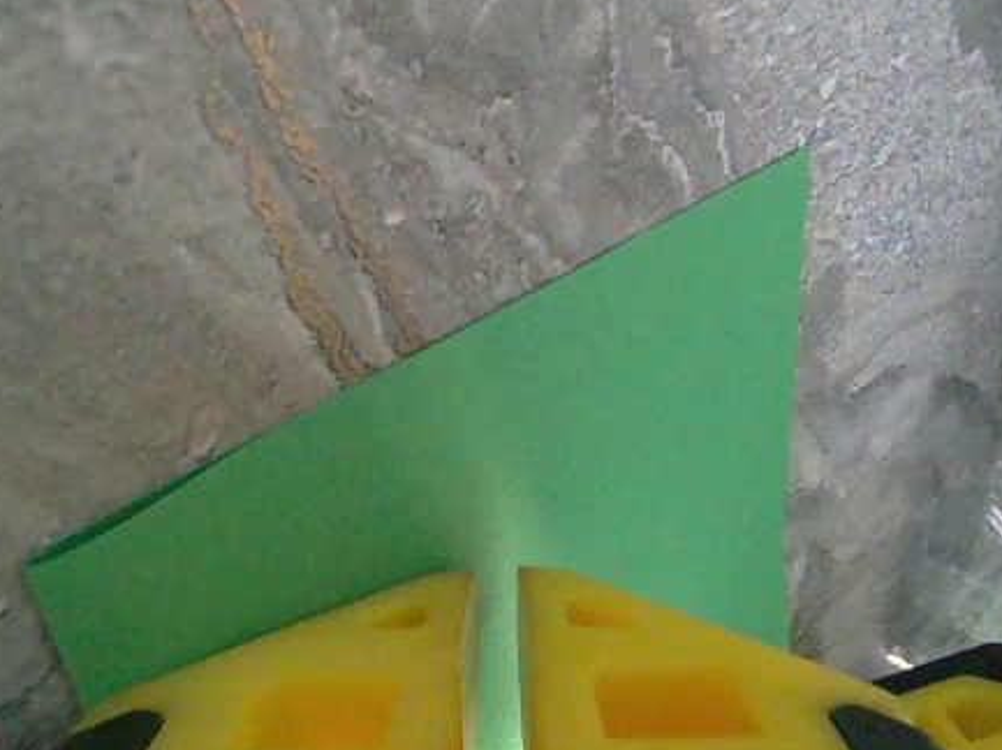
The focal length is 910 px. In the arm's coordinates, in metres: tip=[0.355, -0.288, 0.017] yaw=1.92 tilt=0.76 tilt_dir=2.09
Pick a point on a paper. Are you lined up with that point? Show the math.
Paper: at (605, 415)
Spot straight below the gripper: (473, 607)
Gap right in the picture ~ 0.018 m
Gap up in the picture ~ 0.016 m
Picture right, in the arm's axes = (cos(yaw), sin(yaw)) = (cos(1.92), sin(1.92)) = (-0.342, 0.940)
Picture up, in the arm's axes = (-sin(yaw), cos(yaw)) = (-0.940, -0.342)
Move = gap right * picture right + gap up * picture up = 0.018 * (-0.342, 0.940) + 0.016 * (-0.940, -0.342) = (-0.021, 0.011) m
Goal = tip + move = (0.355, -0.288) + (-0.021, 0.011) = (0.334, -0.277) m
Distance to move = sqrt((-0.021)**2 + 0.011**2) = 0.024 m
Lined up (within 0.02 m)? 0.024 >= 0.02, so no
